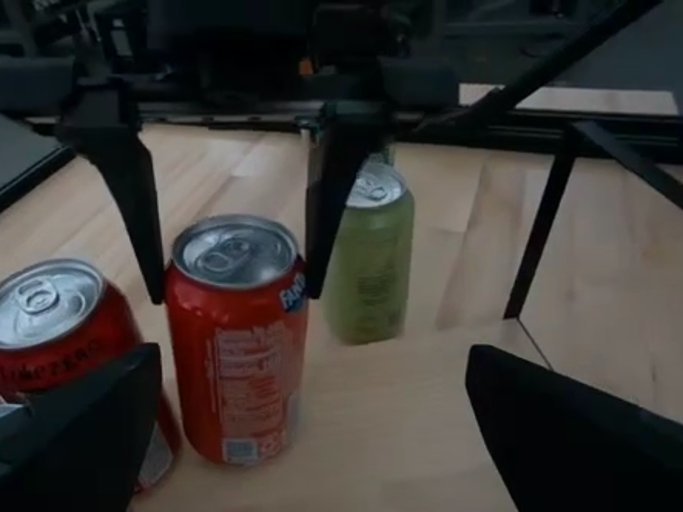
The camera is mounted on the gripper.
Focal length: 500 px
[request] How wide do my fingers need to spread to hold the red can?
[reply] 0.06 meters
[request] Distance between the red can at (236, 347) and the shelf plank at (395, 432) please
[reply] 0.13 meters
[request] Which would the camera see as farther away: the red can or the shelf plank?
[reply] the shelf plank
